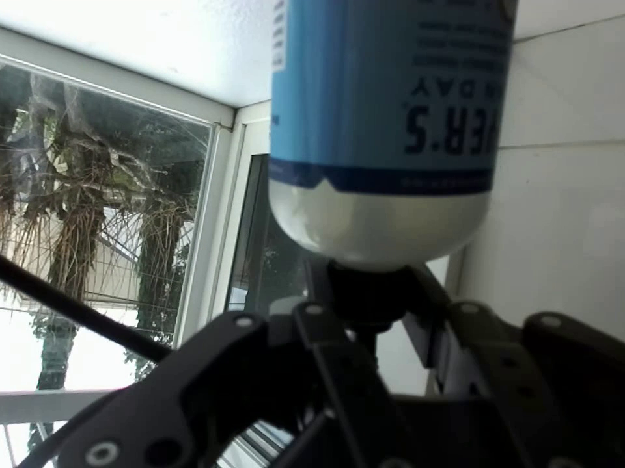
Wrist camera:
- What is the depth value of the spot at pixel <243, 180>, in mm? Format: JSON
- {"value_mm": 537}
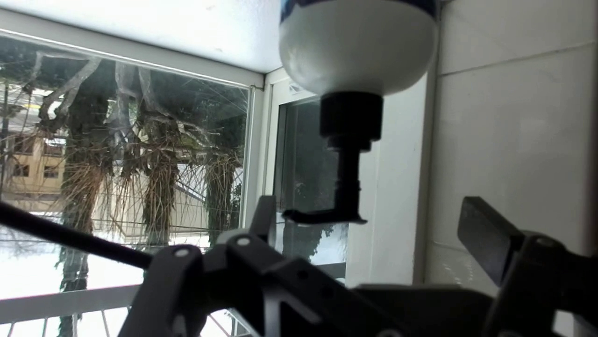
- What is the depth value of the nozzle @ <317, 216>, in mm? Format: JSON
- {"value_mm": 127}
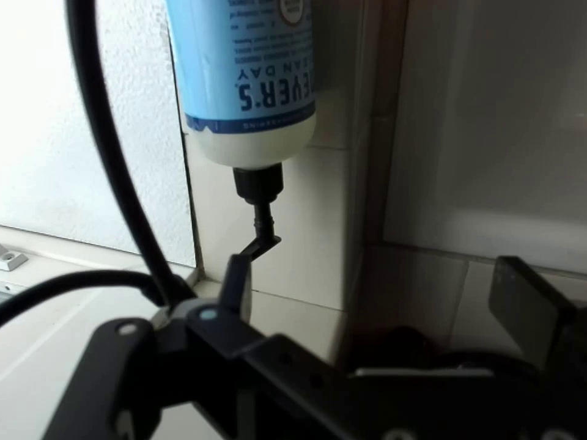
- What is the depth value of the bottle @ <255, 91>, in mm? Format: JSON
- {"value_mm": 183}
